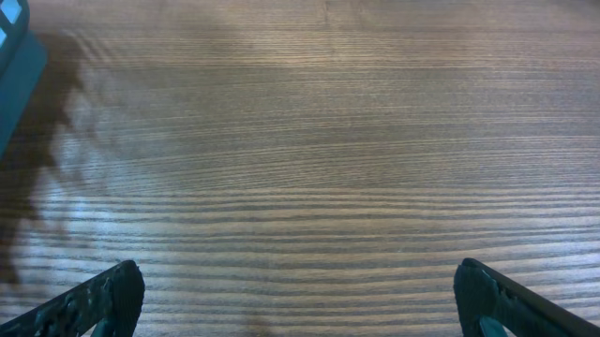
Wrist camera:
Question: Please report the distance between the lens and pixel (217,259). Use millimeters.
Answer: Depth: 189 mm.

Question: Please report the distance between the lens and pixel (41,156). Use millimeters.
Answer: Depth: 214 mm.

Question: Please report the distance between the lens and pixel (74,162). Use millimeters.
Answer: Depth: 214 mm.

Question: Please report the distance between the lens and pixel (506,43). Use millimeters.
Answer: Depth: 311 mm.

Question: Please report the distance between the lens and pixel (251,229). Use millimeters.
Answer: Depth: 199 mm.

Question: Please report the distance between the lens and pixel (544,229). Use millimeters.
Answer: Depth: 213 mm.

